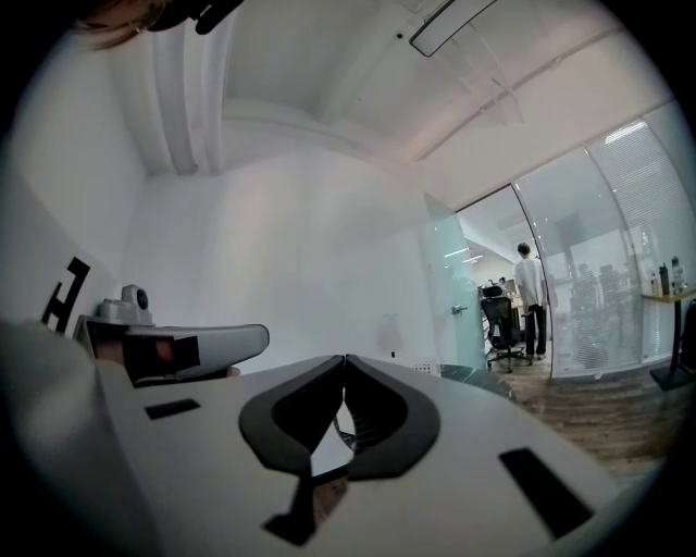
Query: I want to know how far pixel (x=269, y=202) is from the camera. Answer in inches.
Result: 36.6 in
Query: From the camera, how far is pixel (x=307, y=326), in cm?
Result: 86.9 cm
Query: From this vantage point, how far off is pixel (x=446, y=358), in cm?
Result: 134.4 cm
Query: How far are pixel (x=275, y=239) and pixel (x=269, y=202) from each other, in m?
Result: 0.264 m
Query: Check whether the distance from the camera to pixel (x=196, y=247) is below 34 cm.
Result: No
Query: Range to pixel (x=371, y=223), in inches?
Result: 50.7 in
